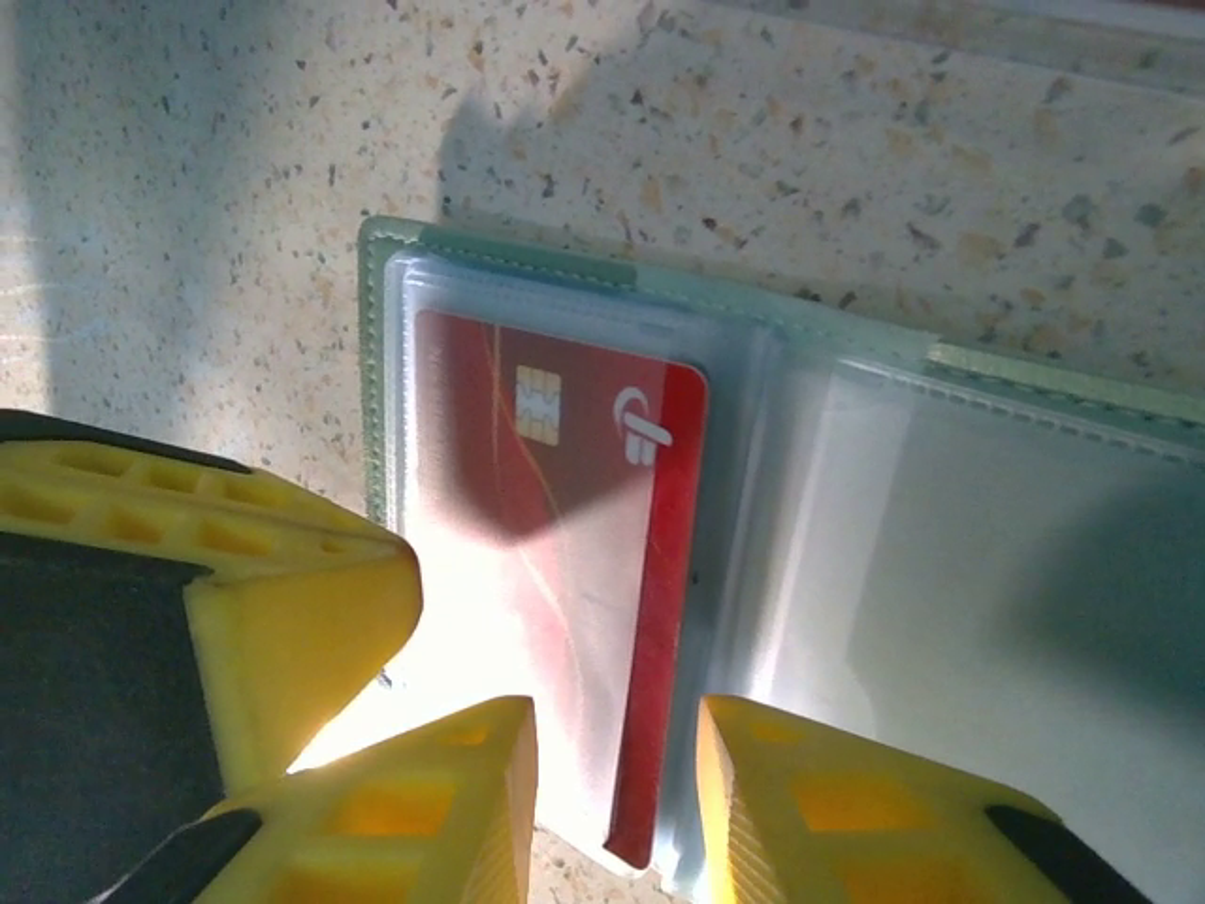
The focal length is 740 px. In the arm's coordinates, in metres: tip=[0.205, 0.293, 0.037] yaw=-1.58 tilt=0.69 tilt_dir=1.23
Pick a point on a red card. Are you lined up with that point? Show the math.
Red card: at (567, 511)
Going straight down, the gripper lands at: (689, 675)
Error right in the picture ~ -0.021 m
Error up in the picture ~ 0.022 m
Picture right, in the arm's axes = (cos(yaw), sin(yaw)) = (cos(-1.58), sin(-1.58)) = (-0.009, -1.000)
Picture up, in the arm's axes = (-sin(yaw), cos(yaw)) = (1.000, -0.009)
Move = error right * picture right + error up * picture up = -0.021 * (-0.009, -1.000) + 0.022 * (1.000, -0.009) = (0.022, 0.021) m
Target = tip + move = (0.205, 0.293) + (0.022, 0.021) = (0.227, 0.314) m
Distance to move = sqrt(0.022**2 + 0.021**2) = 0.030 m
Lined up (within 0.02 m)? 0.030 >= 0.02, so no
